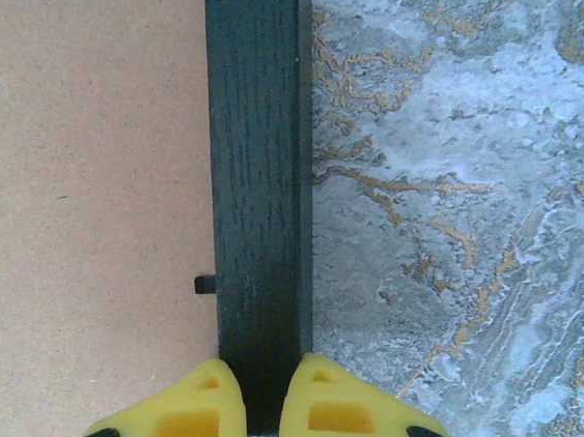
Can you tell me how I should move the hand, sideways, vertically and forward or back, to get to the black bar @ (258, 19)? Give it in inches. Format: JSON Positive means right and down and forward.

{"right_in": 0.0, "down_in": -3.0, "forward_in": 0.9}

